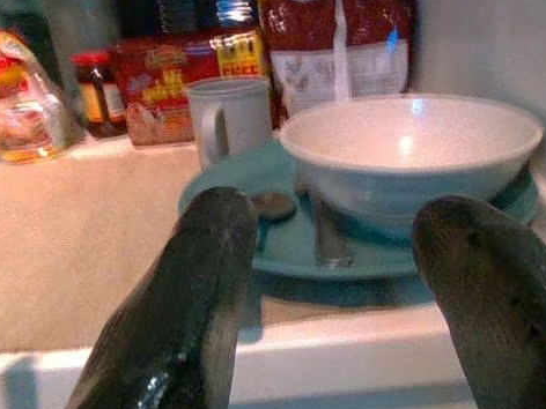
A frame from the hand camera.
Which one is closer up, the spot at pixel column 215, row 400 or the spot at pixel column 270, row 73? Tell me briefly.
The spot at pixel column 215, row 400, I think.
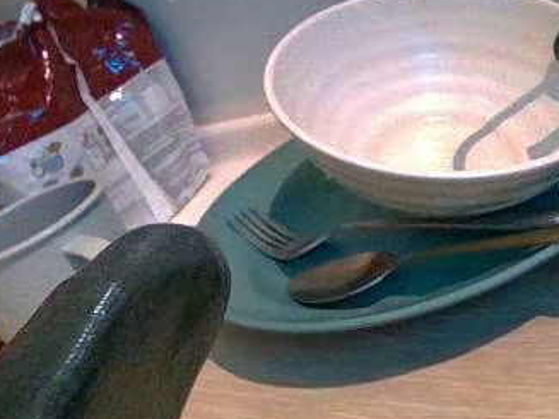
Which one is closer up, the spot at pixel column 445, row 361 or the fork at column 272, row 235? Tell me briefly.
The spot at pixel column 445, row 361, I think.
